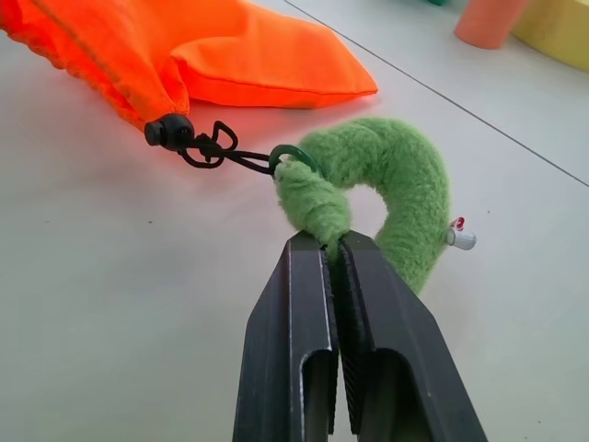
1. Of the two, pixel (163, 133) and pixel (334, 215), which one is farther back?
pixel (163, 133)
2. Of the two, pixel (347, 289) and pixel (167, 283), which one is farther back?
pixel (167, 283)
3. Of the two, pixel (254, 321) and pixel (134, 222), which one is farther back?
pixel (134, 222)
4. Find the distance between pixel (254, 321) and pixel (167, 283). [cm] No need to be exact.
about 9 cm
